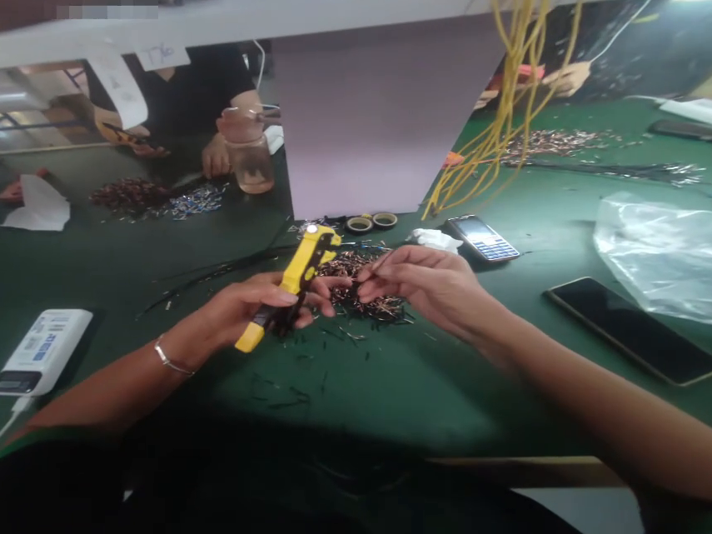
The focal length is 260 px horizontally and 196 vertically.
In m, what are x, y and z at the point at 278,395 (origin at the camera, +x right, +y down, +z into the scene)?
(-0.094, 0.209, 0.312)

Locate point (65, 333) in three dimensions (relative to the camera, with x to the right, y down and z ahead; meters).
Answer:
(-0.414, 0.130, 0.291)

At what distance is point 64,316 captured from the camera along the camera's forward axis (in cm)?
30.3

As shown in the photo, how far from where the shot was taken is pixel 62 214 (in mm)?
451

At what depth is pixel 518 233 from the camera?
21.48 inches

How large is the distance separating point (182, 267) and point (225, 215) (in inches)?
6.84

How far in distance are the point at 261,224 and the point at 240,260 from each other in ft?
0.359

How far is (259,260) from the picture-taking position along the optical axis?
1.413 feet

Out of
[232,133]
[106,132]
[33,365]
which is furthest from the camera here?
[106,132]

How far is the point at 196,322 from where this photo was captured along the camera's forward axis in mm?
232

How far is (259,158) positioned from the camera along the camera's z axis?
0.476 m

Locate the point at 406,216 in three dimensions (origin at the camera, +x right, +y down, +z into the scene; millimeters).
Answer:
(87, -121, 522)

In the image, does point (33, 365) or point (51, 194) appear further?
point (51, 194)

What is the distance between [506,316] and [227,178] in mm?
628

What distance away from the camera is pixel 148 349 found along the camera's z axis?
0.756 ft

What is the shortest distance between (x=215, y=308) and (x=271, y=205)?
0.368 metres

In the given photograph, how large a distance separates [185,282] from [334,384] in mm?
306

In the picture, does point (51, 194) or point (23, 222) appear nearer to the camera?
point (23, 222)

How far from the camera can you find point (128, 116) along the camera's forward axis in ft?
0.561

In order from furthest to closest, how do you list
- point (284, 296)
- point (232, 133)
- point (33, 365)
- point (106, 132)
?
1. point (106, 132)
2. point (232, 133)
3. point (33, 365)
4. point (284, 296)

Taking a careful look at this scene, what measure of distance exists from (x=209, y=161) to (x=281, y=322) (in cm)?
54.7

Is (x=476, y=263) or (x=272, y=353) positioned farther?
(x=476, y=263)

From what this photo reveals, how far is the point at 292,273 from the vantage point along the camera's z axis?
0.785 feet
